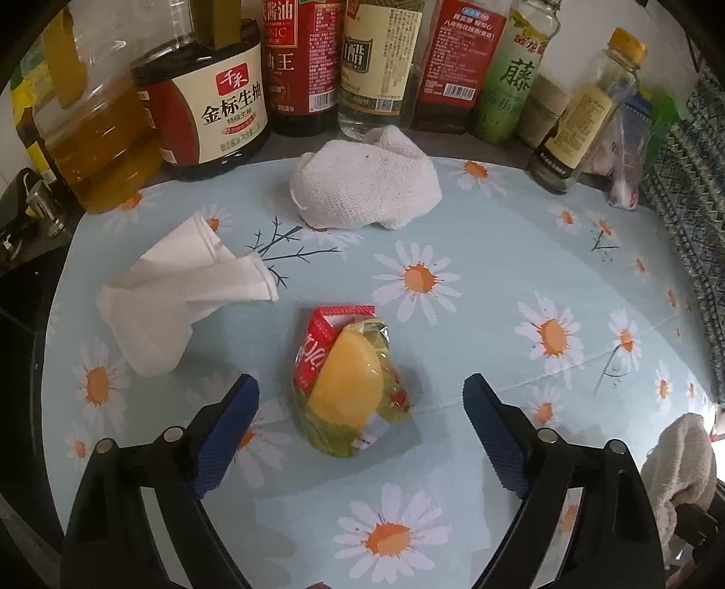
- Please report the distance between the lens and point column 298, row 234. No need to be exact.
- 0.17 metres
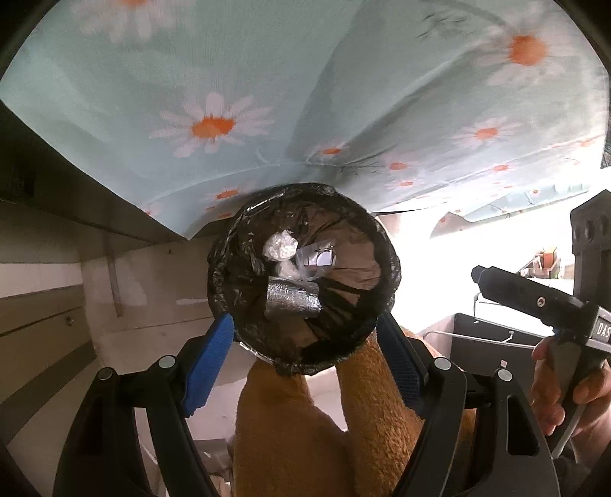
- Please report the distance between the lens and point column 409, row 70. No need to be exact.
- 0.07 metres
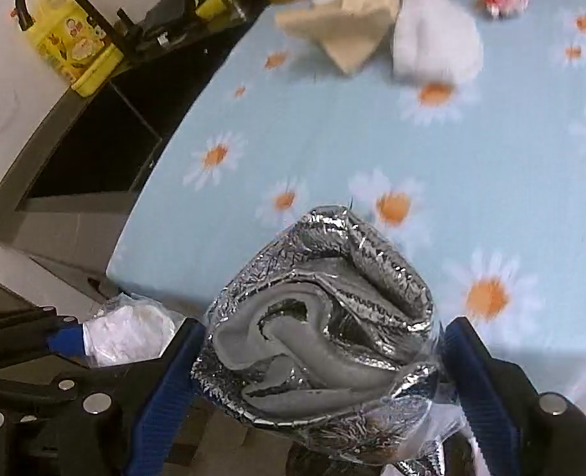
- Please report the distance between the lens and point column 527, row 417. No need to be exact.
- 0.07 metres
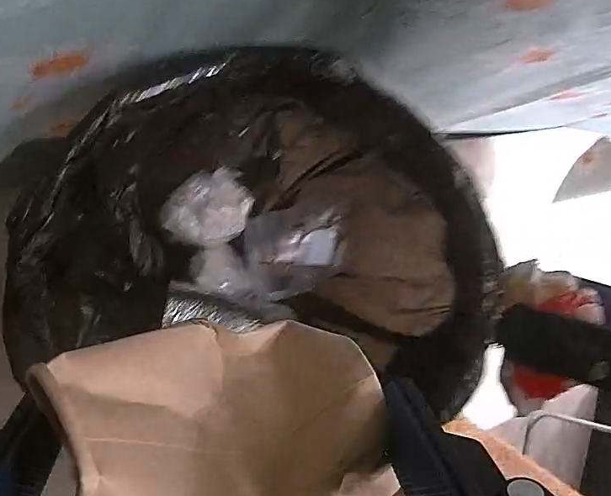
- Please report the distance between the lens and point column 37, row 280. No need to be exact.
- 0.20 metres
